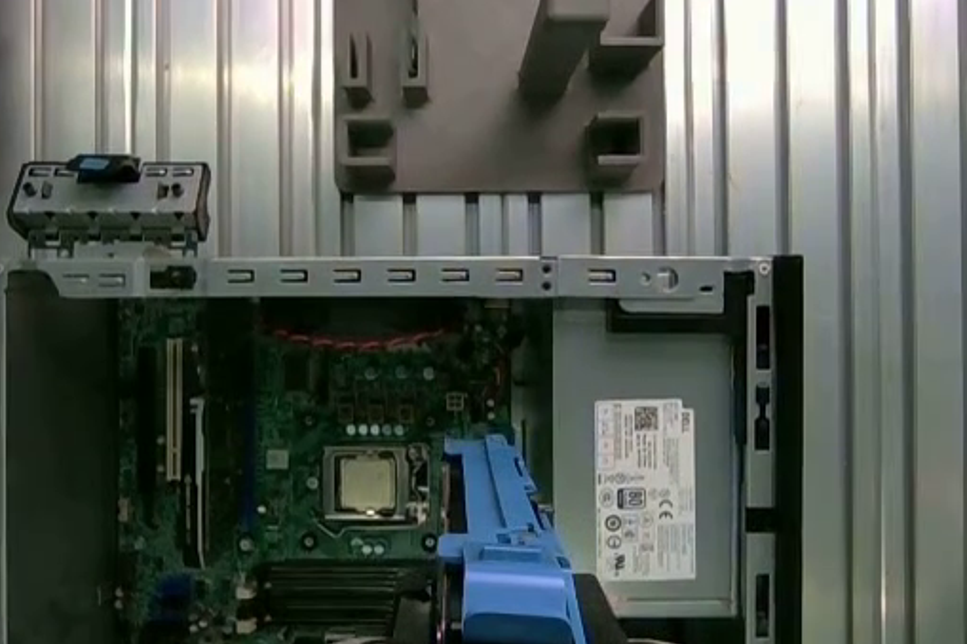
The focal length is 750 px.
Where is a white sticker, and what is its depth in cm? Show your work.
Position in the image: (646, 435)
Edge pixels: (644, 401), (644, 580)
Size in the image = 580 - 401 = 179 px
Physical size ≈ 7.6 cm
Depth = focal length * physical size / size in the image = 750 * 7.6 / 179 = 31.8 cm
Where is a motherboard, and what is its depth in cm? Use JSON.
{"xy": [287, 428], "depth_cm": 46.1}
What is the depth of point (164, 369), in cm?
45.8
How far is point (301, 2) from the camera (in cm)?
48.0
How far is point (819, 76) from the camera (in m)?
0.480
